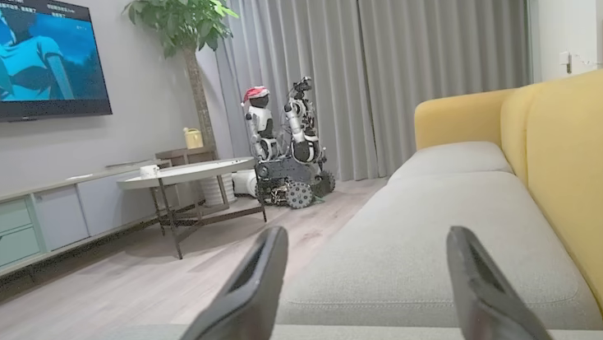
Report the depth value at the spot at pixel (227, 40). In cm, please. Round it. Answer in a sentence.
Seen from the camera, the spot at pixel (227, 40) lies at a depth of 422 centimeters.

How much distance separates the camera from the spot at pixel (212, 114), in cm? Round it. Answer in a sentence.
In camera coordinates, the spot at pixel (212, 114) has a depth of 405 centimeters.

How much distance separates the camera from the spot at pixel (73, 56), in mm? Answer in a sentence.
The spot at pixel (73, 56) is at a depth of 2849 millimeters.

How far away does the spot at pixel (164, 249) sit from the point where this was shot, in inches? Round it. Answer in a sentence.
Looking through the camera, the spot at pixel (164, 249) is about 101 inches away.

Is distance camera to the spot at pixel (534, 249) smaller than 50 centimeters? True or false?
false

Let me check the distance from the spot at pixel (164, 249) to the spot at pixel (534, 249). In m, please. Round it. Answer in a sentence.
Measured point to point, the spot at pixel (164, 249) and the spot at pixel (534, 249) are 2.25 meters apart.

